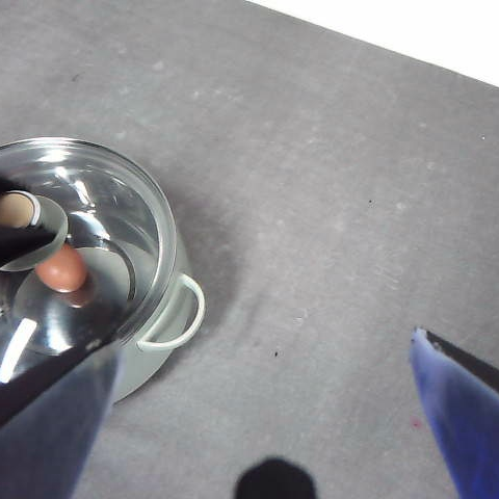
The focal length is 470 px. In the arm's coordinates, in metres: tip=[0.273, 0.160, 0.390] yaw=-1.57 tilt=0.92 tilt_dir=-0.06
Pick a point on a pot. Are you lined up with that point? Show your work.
Pot: at (161, 337)
Where the gripper would land if lowered straight down: (230, 476)
Offset right in the image ≈ -0.067 m
Offset up in the image ≈ 0.096 m
Image right, in the arm's axes = (cos(yaw), sin(yaw)) = (cos(-1.57), sin(-1.57)) = (0.001, -1.000)
Image up, in the arm's axes = (-sin(yaw), cos(yaw)) = (1.000, 0.001)
Move = offset right · image right + offset up · image up = -0.067 · (0.001, -1.000) + 0.096 · (1.000, 0.001) = (0.096, 0.067) m
New position = tip + move = (0.273, 0.160) + (0.096, 0.067) = (0.369, 0.227) m
Distance to move = √(0.096² + 0.067²) = 0.117 m
Lined up (within 0.02 m)? 0.117 ≥ 0.02, so no
